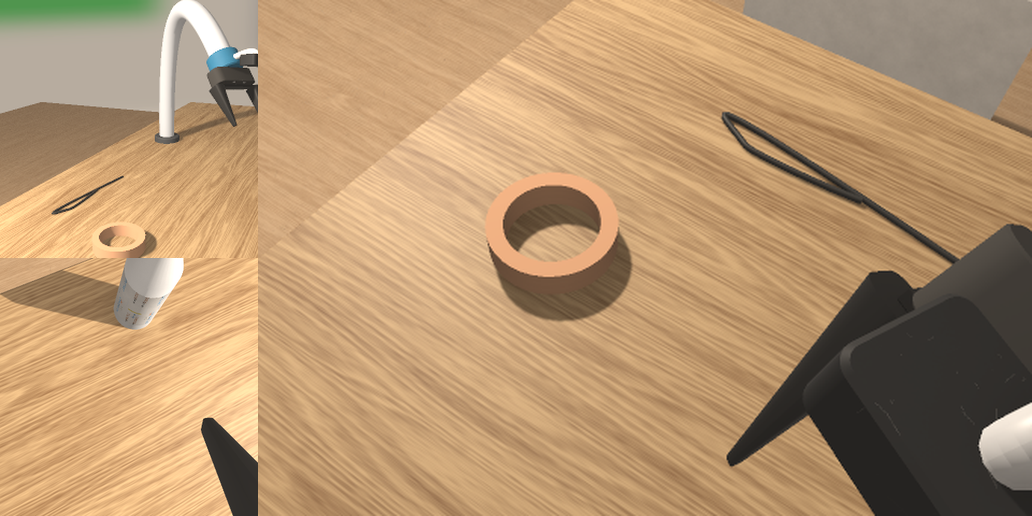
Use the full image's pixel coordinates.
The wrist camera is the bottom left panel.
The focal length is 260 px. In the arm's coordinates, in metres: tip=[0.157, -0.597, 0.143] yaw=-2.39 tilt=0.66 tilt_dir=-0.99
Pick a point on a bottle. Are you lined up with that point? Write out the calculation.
Bottle: at (150, 274)
Where the gripper would land if lowered vertically: (88, 421)
Offset right in the image ≈ 0.048 m
Offset up in the image ≈ 0.125 m
Image right, in the arm's axes = (cos(yaw), sin(yaw)) = (cos(-2.39), sin(-2.39)) = (-0.731, -0.683)
Image up, in the arm's axes = (-sin(yaw), cos(yaw)) = (0.683, -0.731)
Move = offset right · image right + offset up · image up = 0.048 · (-0.731, -0.683) + 0.125 · (0.683, -0.731) = (0.050, -0.124) m
New position = tip + move = (0.157, -0.597) + (0.050, -0.124) = (0.207, -0.721) m
Length of the move = √(0.050² + (-0.124)²) = 0.134 m
Lined up (within 0.02 m)? 0.134 ≥ 0.02, so no
